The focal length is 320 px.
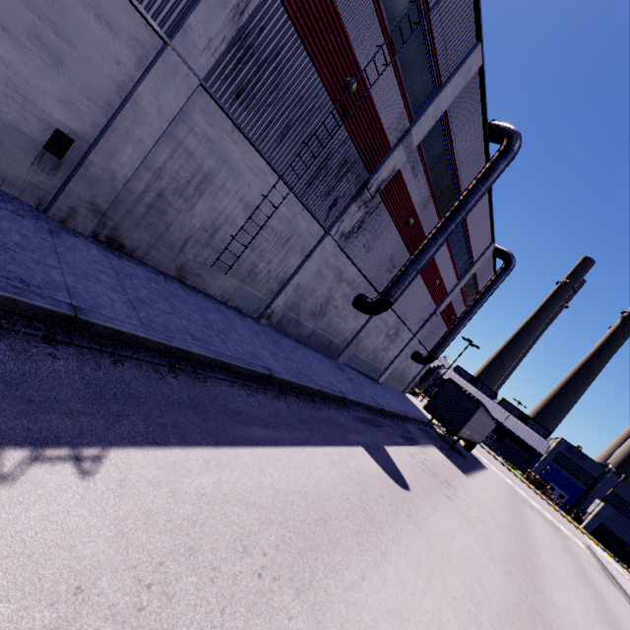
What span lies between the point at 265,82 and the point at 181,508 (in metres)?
10.4

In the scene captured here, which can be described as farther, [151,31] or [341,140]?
[341,140]

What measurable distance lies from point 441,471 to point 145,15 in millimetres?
18636

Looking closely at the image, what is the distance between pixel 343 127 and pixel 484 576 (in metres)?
14.2

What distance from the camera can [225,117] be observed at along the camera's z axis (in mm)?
8914

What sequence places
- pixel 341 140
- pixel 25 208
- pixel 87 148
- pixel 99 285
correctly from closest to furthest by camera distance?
pixel 99 285 < pixel 25 208 < pixel 87 148 < pixel 341 140

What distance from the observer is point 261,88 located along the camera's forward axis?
9.06 metres

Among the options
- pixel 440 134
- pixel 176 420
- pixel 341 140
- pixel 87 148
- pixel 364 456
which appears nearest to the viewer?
pixel 176 420

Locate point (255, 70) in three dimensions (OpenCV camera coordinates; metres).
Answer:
(-1.65, -6.78, 8.73)

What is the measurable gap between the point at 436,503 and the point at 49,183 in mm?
13950

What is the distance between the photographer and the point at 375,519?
649 centimetres

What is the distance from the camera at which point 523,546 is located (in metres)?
13.2

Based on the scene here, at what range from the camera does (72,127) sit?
7.11 metres

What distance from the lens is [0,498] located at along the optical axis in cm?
253

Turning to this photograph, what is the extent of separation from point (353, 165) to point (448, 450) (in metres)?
20.0

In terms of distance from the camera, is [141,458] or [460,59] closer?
[141,458]

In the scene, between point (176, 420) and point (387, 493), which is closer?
point (176, 420)

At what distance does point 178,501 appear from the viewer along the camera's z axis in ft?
11.9

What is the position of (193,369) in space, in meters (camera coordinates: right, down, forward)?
(-2.48, 1.12, 6.43)

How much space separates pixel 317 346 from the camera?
1834cm

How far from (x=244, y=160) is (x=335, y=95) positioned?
3.90 meters

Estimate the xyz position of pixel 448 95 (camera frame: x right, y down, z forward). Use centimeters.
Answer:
(574, -942, 1355)

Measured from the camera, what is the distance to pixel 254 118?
9.40m
